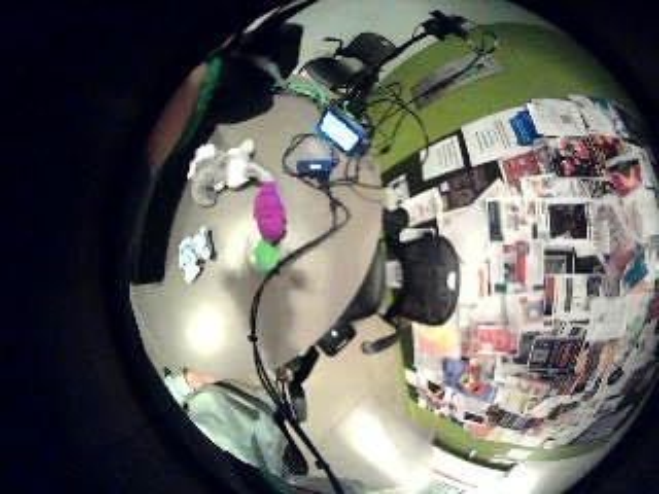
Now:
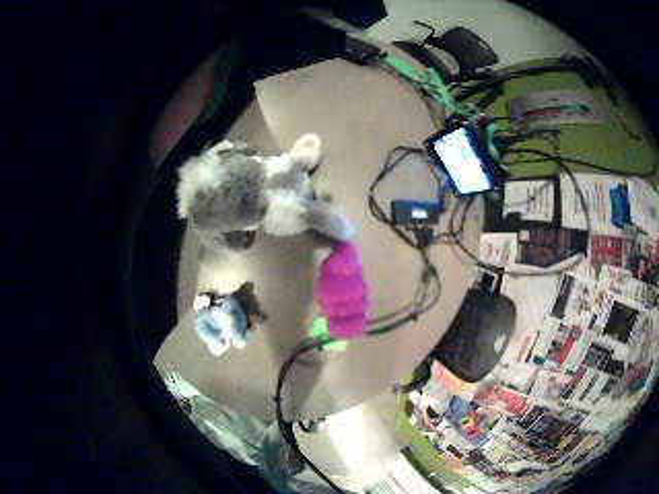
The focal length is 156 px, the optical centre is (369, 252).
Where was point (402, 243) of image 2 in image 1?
[309, 188]
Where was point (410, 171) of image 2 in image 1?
[309, 146]
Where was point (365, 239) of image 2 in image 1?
[283, 186]
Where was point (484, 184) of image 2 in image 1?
[354, 137]
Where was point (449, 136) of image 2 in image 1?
[325, 119]
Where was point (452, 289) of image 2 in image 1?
[362, 218]
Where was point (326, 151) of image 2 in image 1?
[257, 146]
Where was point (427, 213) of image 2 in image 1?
[321, 165]
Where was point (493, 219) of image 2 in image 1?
[414, 183]
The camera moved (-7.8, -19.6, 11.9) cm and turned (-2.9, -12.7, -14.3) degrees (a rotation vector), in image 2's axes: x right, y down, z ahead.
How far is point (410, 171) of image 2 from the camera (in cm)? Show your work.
Same point in image 1: (309, 146)
Lens distortion: too large to triangulate
Depth by eye ≈ 24.4 cm
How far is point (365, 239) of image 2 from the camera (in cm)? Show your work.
Same point in image 1: (283, 186)
Lens distortion: too large to triangulate
Depth by eye ≈ 23.4 cm
